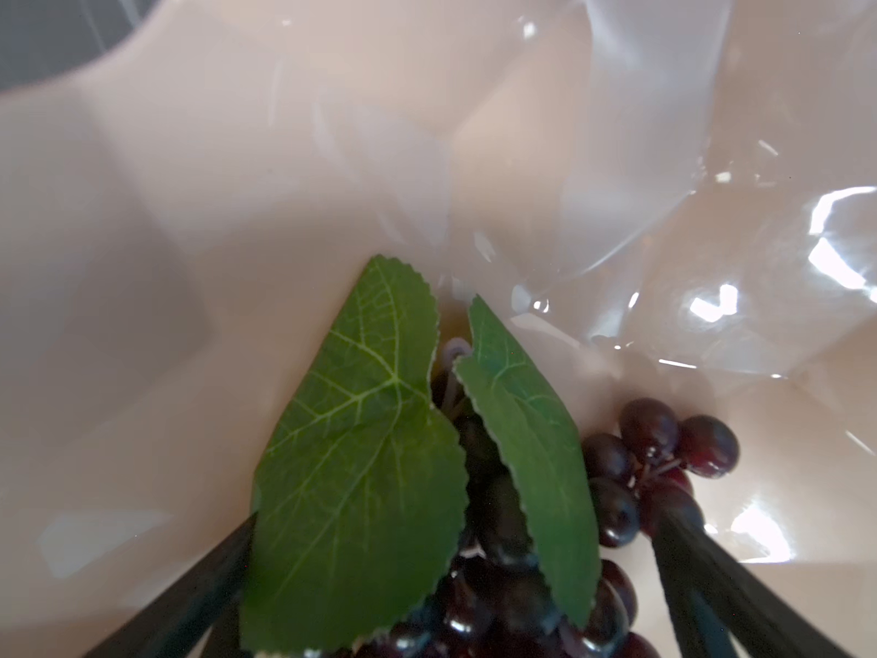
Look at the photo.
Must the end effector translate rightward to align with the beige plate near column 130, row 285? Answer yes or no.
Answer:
No
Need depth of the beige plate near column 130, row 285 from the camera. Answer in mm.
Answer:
61 mm
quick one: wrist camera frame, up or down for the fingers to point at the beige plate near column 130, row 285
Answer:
Up
